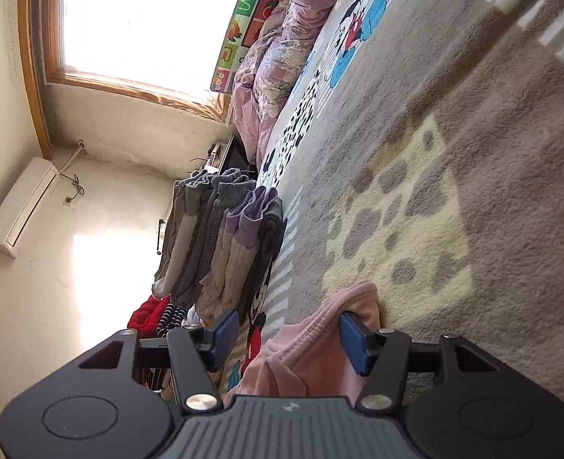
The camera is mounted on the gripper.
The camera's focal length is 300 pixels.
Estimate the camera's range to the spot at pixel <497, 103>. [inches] I'd estimate 4.0 in.
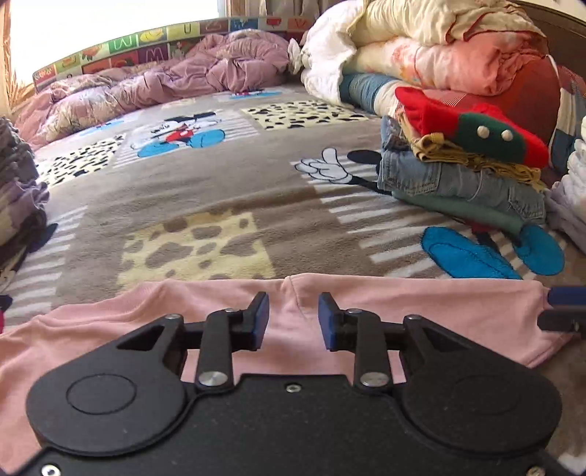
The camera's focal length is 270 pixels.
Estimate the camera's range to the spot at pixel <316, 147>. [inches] I'd estimate 17.7 in.
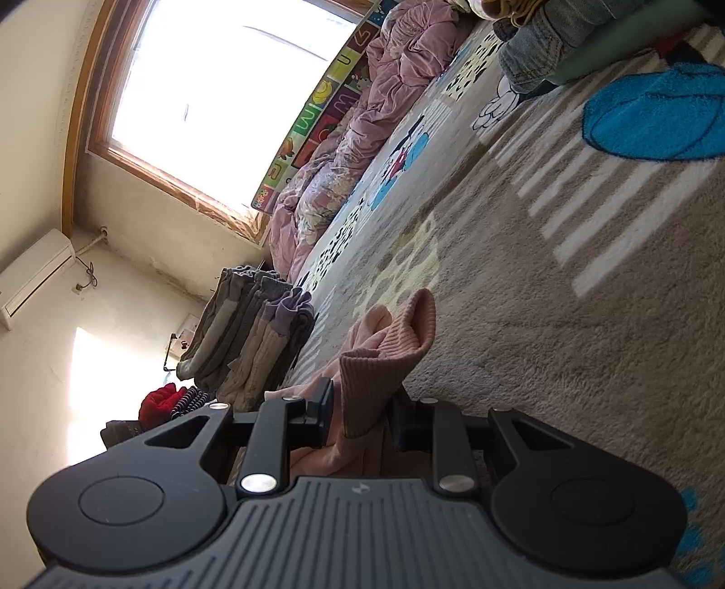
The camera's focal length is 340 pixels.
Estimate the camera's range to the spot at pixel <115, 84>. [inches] I'd estimate 55.2 in.
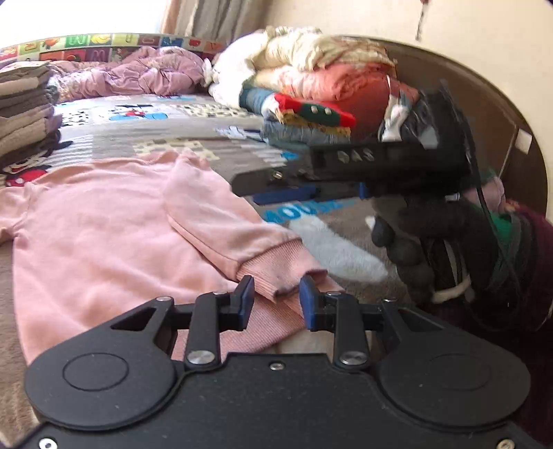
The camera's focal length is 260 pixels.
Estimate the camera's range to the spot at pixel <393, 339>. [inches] I'd estimate 2.7 in.
